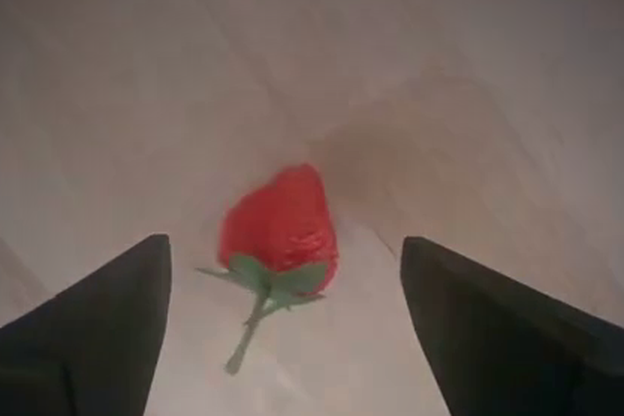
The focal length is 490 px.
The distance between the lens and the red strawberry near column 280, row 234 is 0.11 m.
